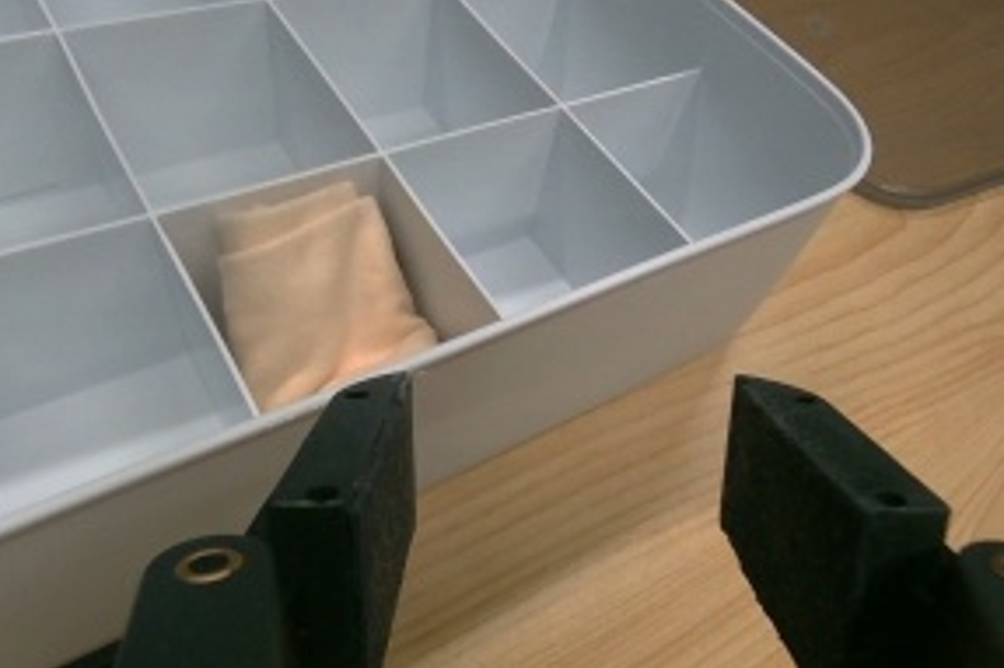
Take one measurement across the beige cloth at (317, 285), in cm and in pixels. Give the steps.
Real size ~ 4.7 cm
Endpoints: (228, 322), (390, 256)
Apparent size = sqrt((390 - 228)**2 + (322 - 256)**2) = 175 px
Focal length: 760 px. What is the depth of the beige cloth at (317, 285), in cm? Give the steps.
Depth = focal length * real size / apparent size = 760 * 4.7 / 175 = 20.4 cm
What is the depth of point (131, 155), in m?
0.252
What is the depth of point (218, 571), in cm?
7.0
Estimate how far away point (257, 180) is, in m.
0.267
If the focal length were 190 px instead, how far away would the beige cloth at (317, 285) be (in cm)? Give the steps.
Depth = focal length * real size / apparent size = 190 * 4.7 / 175 = 5.1 cm
